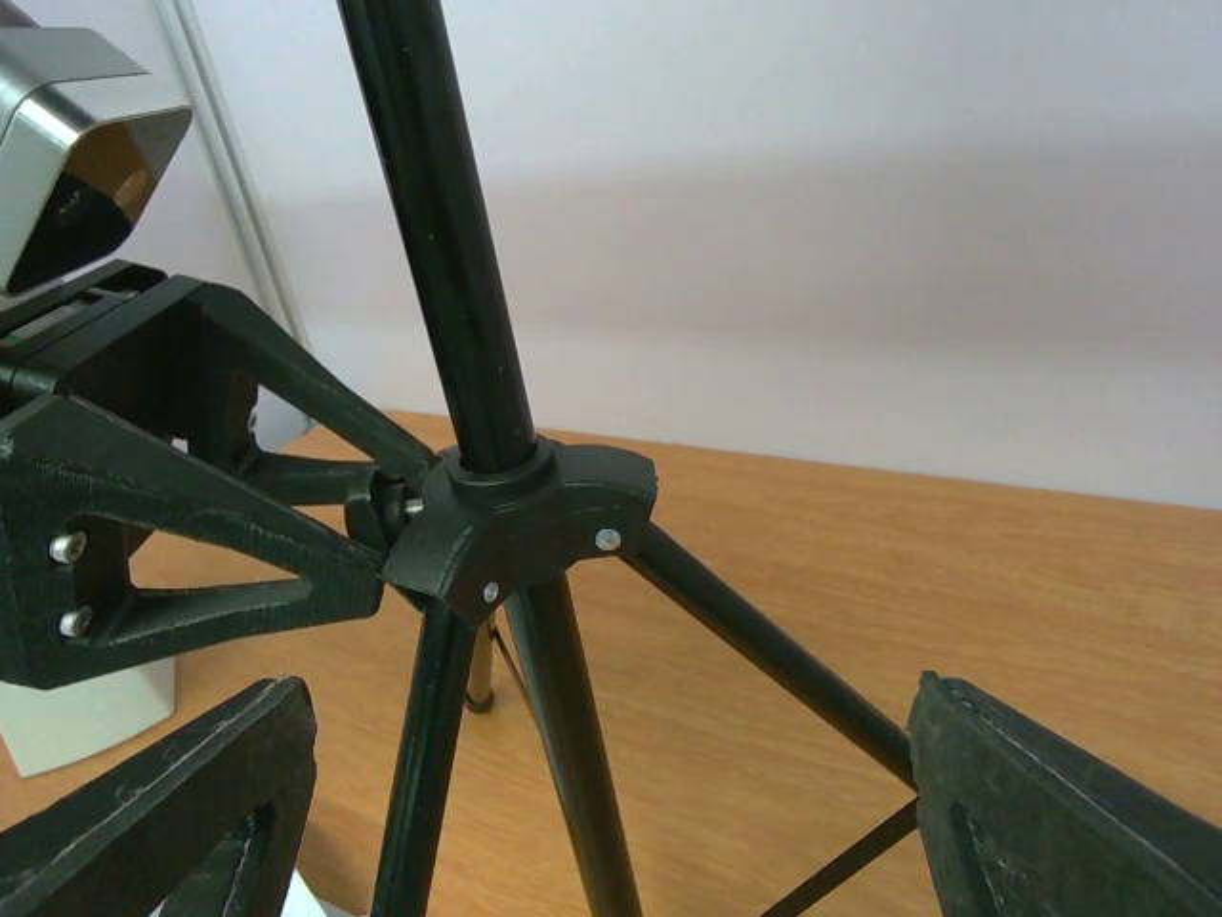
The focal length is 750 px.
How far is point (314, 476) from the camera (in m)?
0.223
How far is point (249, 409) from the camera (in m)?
0.218
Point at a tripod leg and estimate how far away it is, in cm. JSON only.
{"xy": [541, 610], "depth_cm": 18.9}
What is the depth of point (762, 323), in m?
0.638
